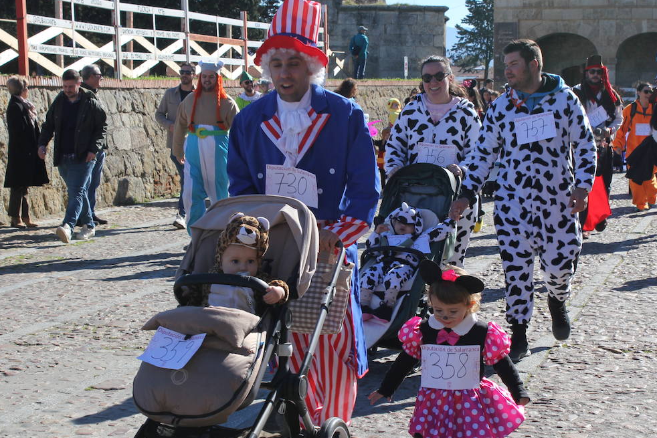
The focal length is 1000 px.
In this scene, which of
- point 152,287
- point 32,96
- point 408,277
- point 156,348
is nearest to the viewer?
point 156,348

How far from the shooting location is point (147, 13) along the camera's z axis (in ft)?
60.0

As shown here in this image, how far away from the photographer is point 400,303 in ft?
19.5

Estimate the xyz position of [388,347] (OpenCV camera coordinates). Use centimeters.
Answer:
(36, 77, 599)

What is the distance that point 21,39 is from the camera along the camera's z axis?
46.7ft

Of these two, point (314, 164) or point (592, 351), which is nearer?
point (314, 164)

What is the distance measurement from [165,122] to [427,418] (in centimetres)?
925

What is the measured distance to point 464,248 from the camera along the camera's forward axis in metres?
6.82

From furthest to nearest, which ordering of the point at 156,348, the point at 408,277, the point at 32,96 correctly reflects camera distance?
1. the point at 32,96
2. the point at 408,277
3. the point at 156,348

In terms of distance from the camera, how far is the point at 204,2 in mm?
38986

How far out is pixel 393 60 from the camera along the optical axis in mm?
42515

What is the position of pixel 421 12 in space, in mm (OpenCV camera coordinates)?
(3923, -8687, 42110)

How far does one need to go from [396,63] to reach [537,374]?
3760 centimetres

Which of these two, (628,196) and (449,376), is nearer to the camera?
(449,376)

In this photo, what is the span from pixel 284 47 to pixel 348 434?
163cm

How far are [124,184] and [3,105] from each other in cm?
294

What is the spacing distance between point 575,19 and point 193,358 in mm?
43355

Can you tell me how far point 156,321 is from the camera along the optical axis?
3.50 metres

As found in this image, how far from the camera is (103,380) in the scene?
18.5ft

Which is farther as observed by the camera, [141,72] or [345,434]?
[141,72]

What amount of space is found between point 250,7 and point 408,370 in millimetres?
37103

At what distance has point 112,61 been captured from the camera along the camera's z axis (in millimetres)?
17871

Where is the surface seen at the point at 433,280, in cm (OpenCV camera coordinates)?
(41, 24, 393)
